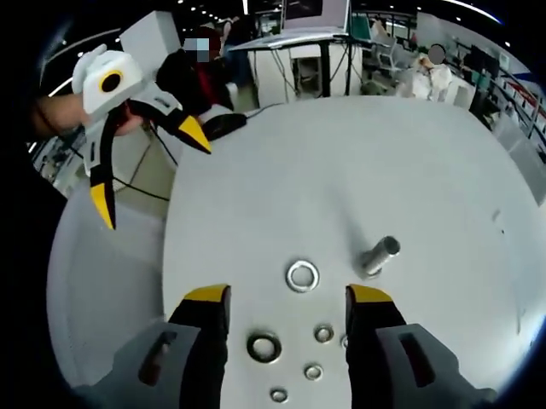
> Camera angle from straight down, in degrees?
35
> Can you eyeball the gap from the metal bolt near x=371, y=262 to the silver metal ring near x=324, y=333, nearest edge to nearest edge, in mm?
60
